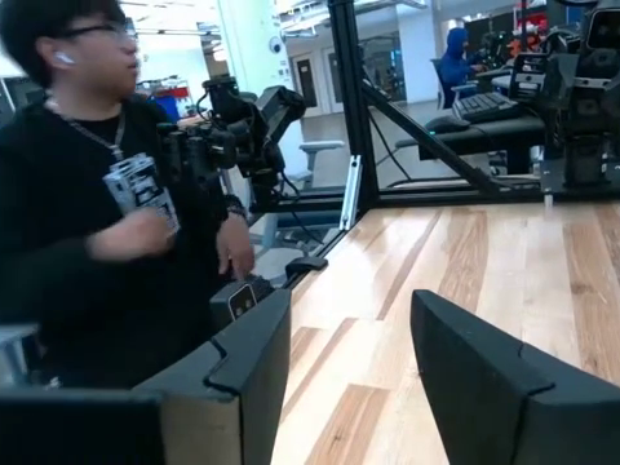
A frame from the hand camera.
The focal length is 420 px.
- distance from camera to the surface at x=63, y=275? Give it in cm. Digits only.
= 55.7
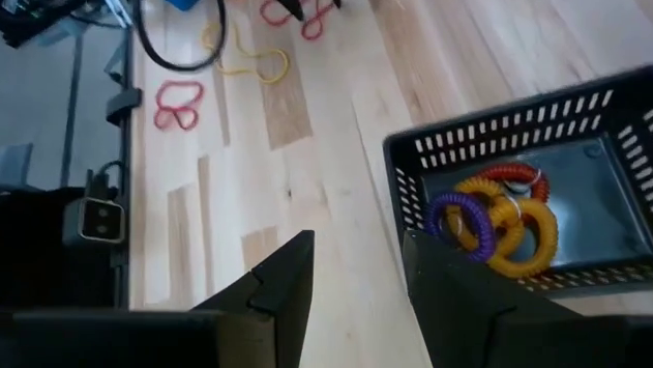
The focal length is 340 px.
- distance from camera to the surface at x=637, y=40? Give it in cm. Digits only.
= 23.5
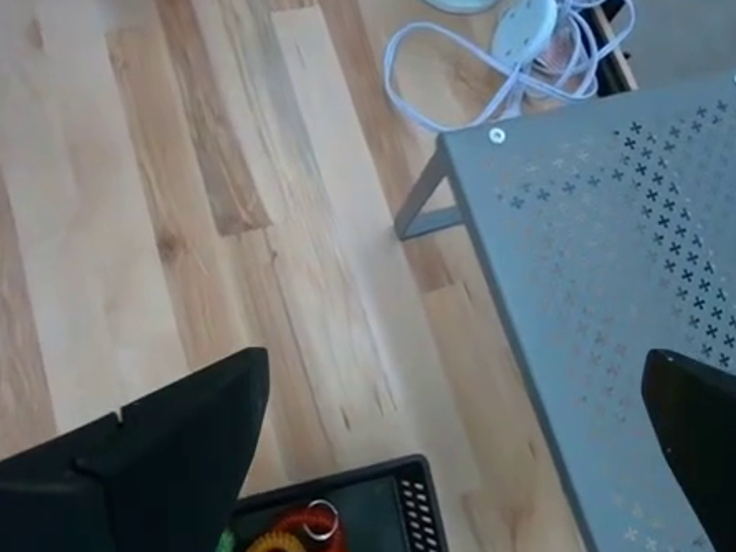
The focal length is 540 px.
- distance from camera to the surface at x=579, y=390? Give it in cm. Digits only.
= 25.6
